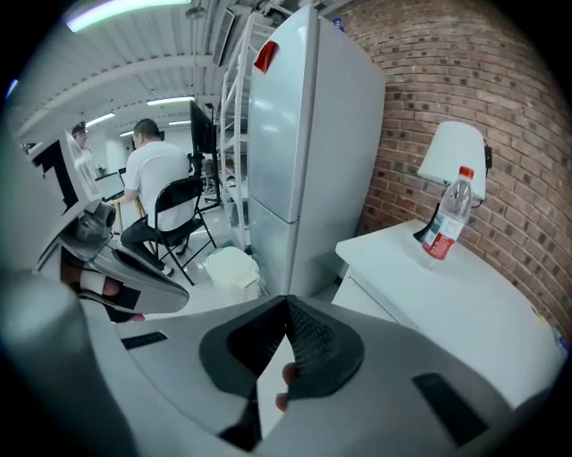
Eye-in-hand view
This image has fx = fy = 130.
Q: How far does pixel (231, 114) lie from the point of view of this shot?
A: The camera is 1214 millimetres from pixel (231, 114).
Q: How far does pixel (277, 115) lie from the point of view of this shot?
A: The camera is 389 millimetres from pixel (277, 115).
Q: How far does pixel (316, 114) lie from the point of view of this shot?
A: The camera is 331 millimetres from pixel (316, 114).
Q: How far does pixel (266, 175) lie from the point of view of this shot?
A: The camera is 549 millimetres from pixel (266, 175).
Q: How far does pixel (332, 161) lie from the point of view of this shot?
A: The camera is 449 millimetres from pixel (332, 161).
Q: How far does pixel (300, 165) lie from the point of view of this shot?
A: The camera is 390 millimetres from pixel (300, 165).
